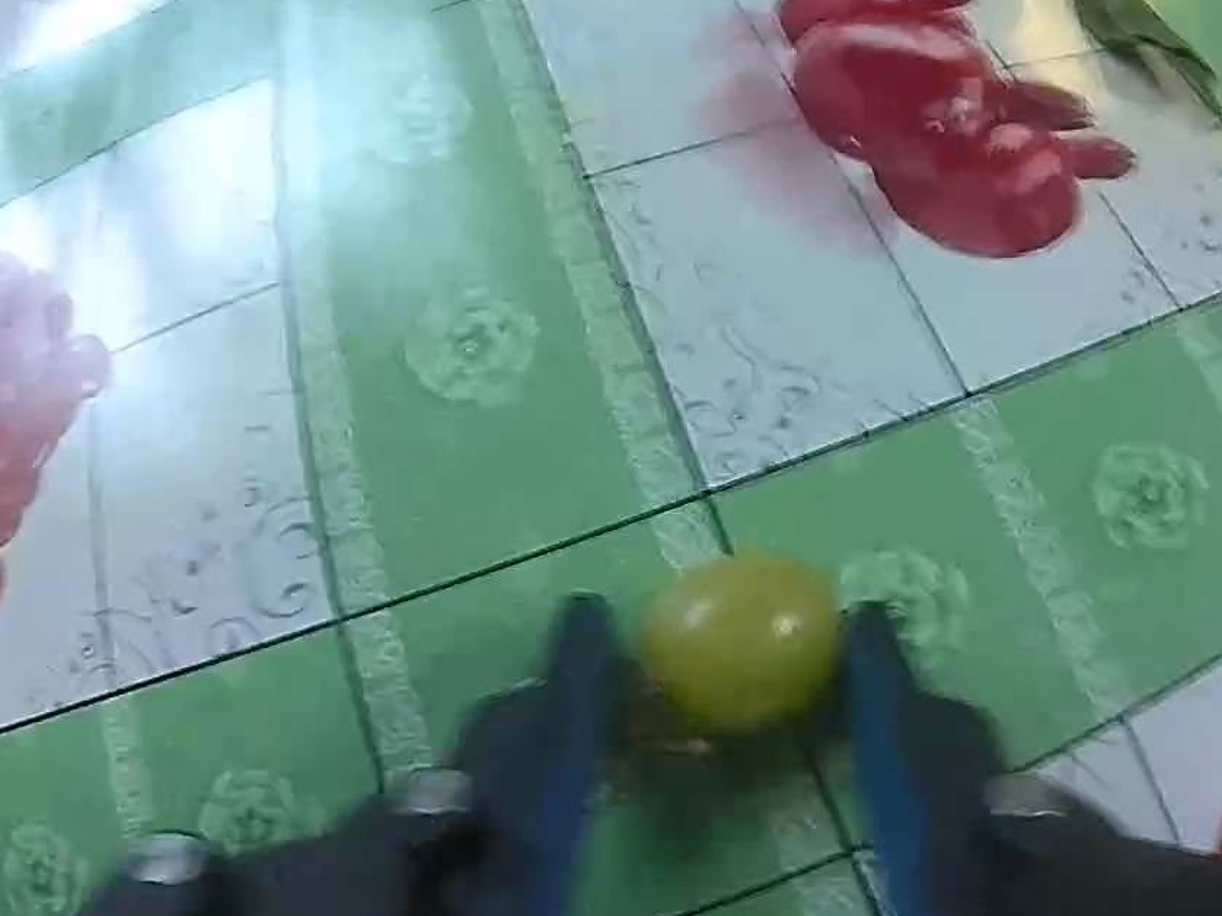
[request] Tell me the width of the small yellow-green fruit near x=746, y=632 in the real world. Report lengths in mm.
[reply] 25 millimeters
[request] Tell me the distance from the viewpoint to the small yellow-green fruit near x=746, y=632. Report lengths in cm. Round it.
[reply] 11 centimeters
